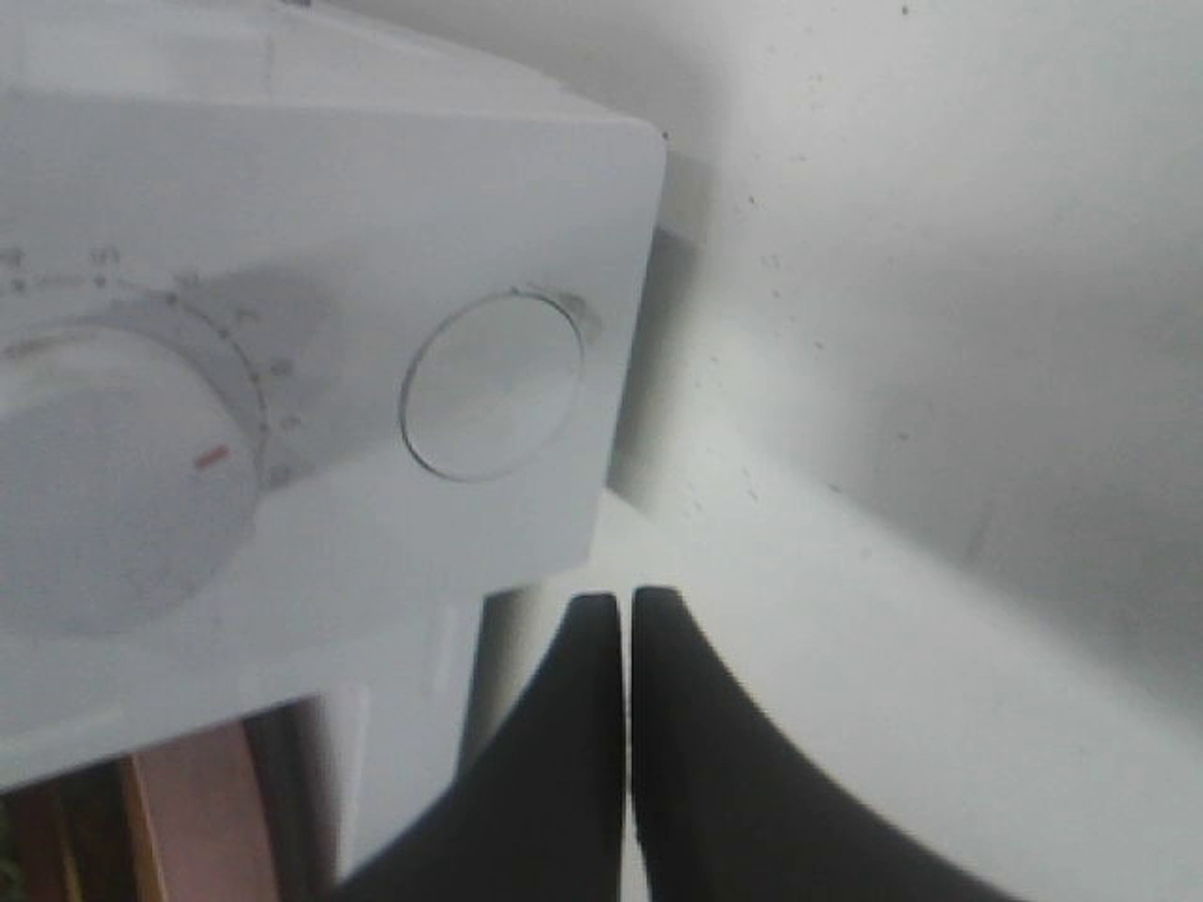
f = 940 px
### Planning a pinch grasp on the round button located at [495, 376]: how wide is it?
around 3.4 cm

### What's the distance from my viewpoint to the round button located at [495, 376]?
around 15.7 cm

